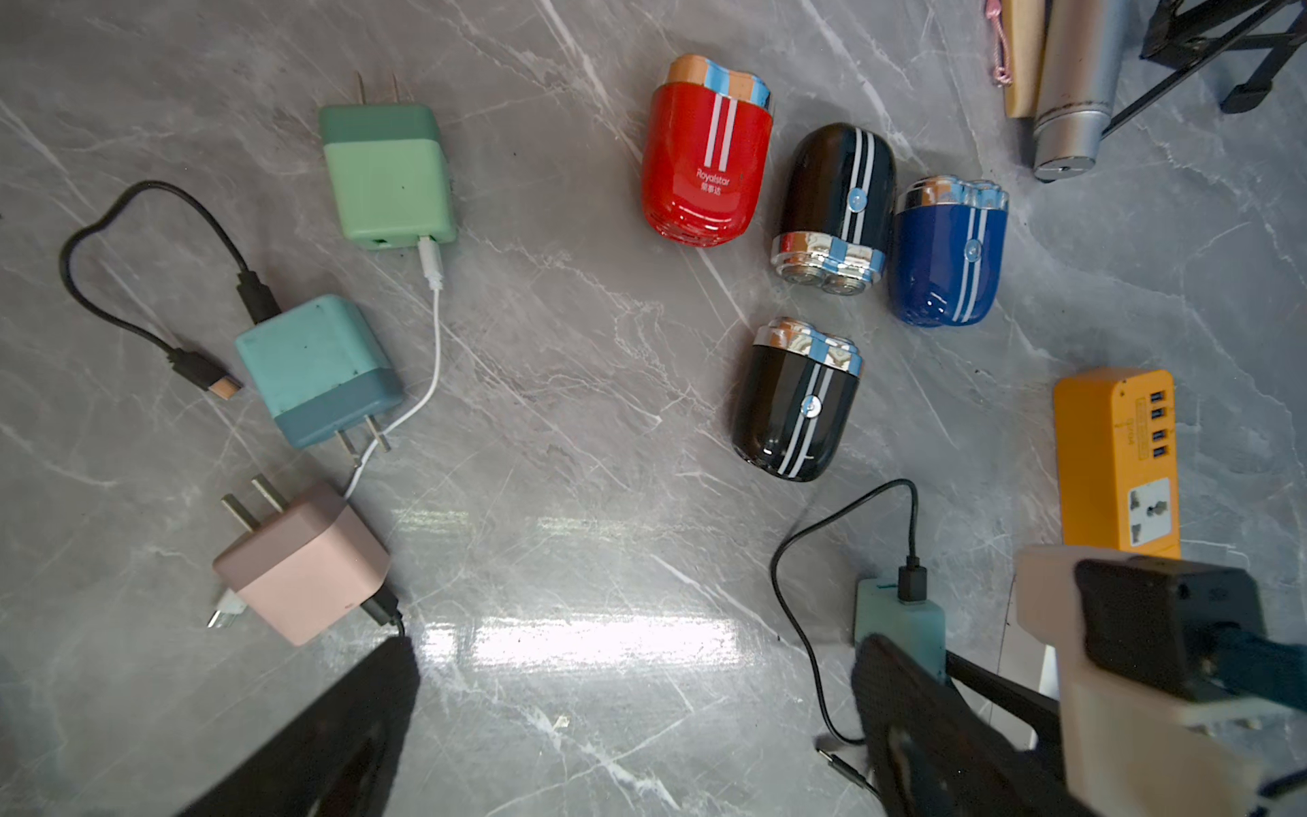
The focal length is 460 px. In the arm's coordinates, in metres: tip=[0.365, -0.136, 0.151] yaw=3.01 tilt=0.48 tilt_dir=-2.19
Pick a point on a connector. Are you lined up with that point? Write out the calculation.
Connector: at (192, 364)
Spot straight below the gripper: (574, 498)
Gap right in the image ~ -0.150 m
Gap up in the image ~ 0.060 m
Image right, in the arm's axes = (cos(yaw), sin(yaw)) = (cos(3.01), sin(3.01)) = (-0.991, 0.131)
Image up, in the arm's axes = (-sin(yaw), cos(yaw)) = (-0.131, -0.991)
Move = gap right * image right + gap up * image up = -0.150 * (-0.991, 0.131) + 0.060 * (-0.131, -0.991) = (0.141, -0.079) m
New position = tip + move = (0.365, -0.136) + (0.141, -0.079) = (0.506, -0.215) m
Distance to move = sqrt(0.141**2 + (-0.079)**2) = 0.162 m
Lined up (within 0.02 m)? 0.162 >= 0.02, so no
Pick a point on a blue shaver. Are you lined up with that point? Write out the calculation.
Blue shaver: at (950, 222)
Spot straight below the gripper: (574, 498)
Gap right in the image ~ 0.185 m
Gap up in the image ~ 0.127 m
Image right, in the arm's axes = (cos(yaw), sin(yaw)) = (cos(3.01), sin(3.01)) = (-0.991, 0.131)
Image up, in the arm's axes = (-sin(yaw), cos(yaw)) = (-0.131, -0.991)
Move = gap right * image right + gap up * image up = 0.185 * (-0.991, 0.131) + 0.127 * (-0.131, -0.991) = (-0.200, -0.102) m
New position = tip + move = (0.365, -0.136) + (-0.200, -0.102) = (0.165, -0.238) m
Distance to move = sqrt((-0.200)**2 + (-0.102)**2) = 0.225 m
Lined up (within 0.02 m)? 0.225 >= 0.02, so no
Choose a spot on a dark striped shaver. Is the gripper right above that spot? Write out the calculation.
Dark striped shaver: at (832, 242)
Spot straight below the gripper: (574, 498)
Gap right in the image ~ 0.117 m
Gap up in the image ~ 0.114 m
Image right, in the arm's axes = (cos(yaw), sin(yaw)) = (cos(3.01), sin(3.01)) = (-0.991, 0.131)
Image up, in the arm's axes = (-sin(yaw), cos(yaw)) = (-0.131, -0.991)
Move = gap right * image right + gap up * image up = 0.117 * (-0.991, 0.131) + 0.114 * (-0.131, -0.991) = (-0.131, -0.098) m
New position = tip + move = (0.365, -0.136) + (-0.131, -0.098) = (0.234, -0.234) m
Distance to move = sqrt((-0.131)**2 + (-0.098)**2) = 0.164 m
Lined up (within 0.02 m)? 0.164 >= 0.02, so no
